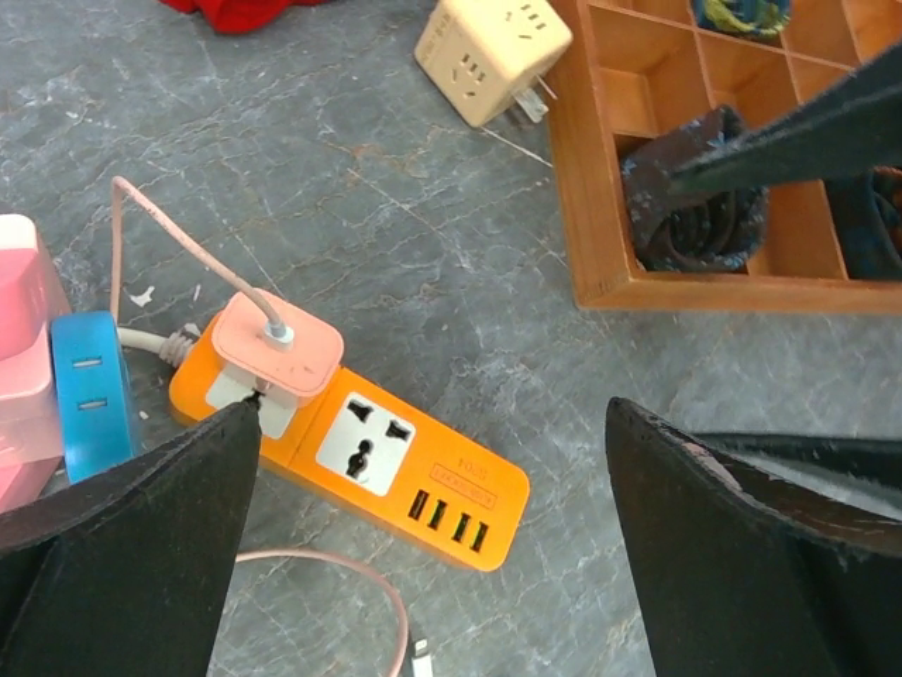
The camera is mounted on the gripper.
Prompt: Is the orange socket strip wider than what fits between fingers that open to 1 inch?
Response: yes

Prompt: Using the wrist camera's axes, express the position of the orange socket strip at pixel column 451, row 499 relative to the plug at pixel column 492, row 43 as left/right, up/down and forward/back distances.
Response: 0.9 inches left, 8.6 inches down and 1.7 inches back

